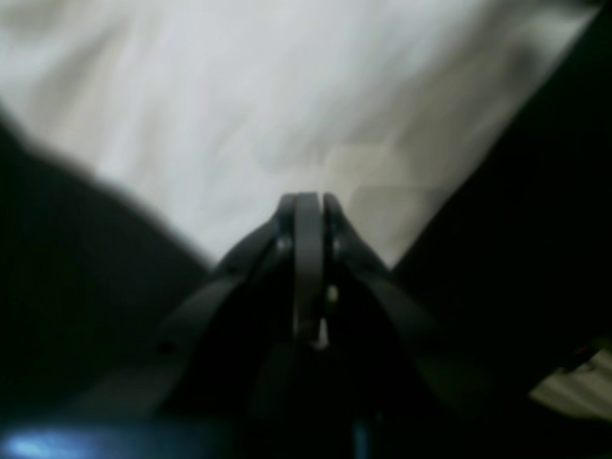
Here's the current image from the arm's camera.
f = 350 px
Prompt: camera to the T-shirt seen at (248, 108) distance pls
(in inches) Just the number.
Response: 6.4

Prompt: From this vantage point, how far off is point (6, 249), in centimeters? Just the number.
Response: 20.3

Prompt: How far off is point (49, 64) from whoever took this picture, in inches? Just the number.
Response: 7.3

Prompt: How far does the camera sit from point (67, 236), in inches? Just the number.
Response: 7.5

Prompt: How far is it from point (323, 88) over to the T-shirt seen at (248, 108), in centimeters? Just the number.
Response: 3.6

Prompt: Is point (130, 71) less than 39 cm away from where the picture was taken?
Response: Yes.

